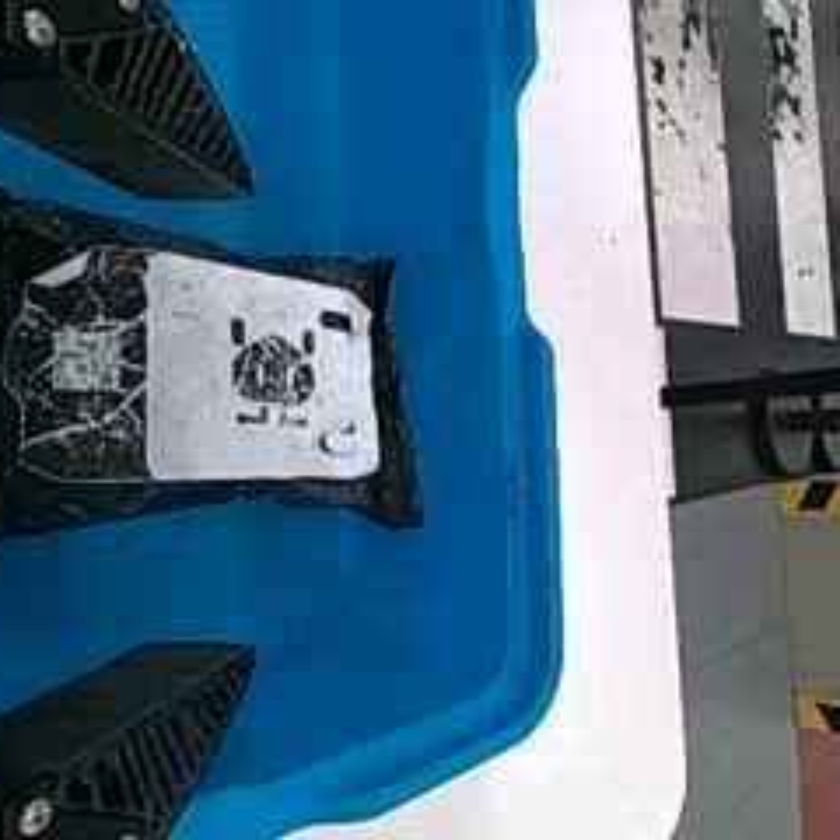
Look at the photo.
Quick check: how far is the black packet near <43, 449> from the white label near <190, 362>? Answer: 37 mm.
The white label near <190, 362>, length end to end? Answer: 92 mm.
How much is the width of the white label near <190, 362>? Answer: 54 mm.
